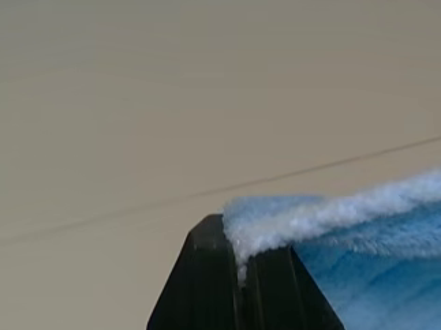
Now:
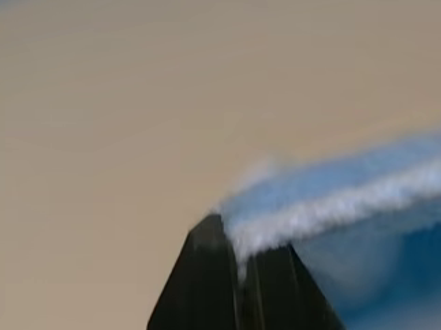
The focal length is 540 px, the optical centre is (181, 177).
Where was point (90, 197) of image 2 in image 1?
[136, 221]
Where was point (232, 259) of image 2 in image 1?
on the gripper
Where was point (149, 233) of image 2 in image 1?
hidden
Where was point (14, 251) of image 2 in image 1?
[62, 268]
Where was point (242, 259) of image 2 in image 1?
on the gripper
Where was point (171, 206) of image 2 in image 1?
hidden
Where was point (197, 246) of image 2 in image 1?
on the gripper
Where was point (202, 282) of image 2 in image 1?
on the gripper
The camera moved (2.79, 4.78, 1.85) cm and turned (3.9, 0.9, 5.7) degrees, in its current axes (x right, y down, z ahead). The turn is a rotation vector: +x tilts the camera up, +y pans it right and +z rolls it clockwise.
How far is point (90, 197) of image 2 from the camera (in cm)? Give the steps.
Same point in image 1: (136, 221)
Lens distortion: small
With the camera's turn undone = (136, 221) rotated by (-3.9, -0.9, -5.7) degrees = (134, 263)
Disparity in y = 263 - 197 = 66 px
Pixels from centre = 263 - 177 = 86 px
Depth = (focal length * move down - pixels from centre * move ahead) / disparity = (540 * 4.78 - 86 * 1.85) / 66 = (2581.2 - 159.1) / 66 = 2422.1 / 66 = 36.7 cm
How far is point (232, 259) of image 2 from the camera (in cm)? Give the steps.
Same point in image 1: it moves with the camera, so can't triangulate
Estimated depth ~ 9.9 cm
